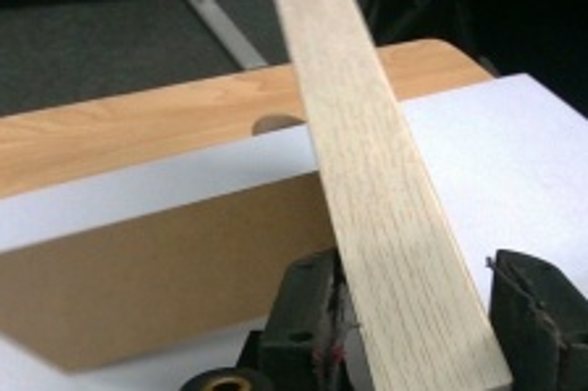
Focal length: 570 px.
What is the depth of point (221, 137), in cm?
42.1
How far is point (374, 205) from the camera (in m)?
0.119
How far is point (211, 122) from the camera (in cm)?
43.0
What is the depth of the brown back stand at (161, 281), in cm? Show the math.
Actual span ≈ 6.2 cm
Edges: (145, 217), (177, 342)
Apparent span = sqrt((177 - 145)^2 + (342 - 217)^2) = 129 px
Distance = focal length * actual span / apparent span = 570 * 6.2 / 129 = 27.4 cm
